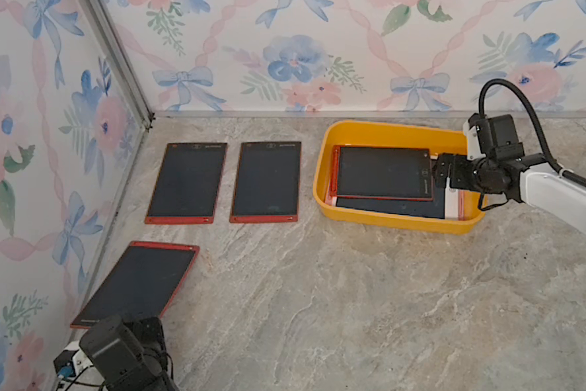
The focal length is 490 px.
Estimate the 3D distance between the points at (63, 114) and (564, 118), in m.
1.118
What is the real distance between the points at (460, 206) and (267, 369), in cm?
49.9
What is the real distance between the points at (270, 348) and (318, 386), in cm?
10.8
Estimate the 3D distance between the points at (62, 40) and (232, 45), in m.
0.333
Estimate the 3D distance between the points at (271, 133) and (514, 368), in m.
0.727
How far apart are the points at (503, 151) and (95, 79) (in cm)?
84.8
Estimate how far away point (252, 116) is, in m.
1.227
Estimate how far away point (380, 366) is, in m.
0.853
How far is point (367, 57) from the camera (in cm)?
114.3
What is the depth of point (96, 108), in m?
1.055
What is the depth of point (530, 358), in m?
0.863
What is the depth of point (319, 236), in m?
1.019
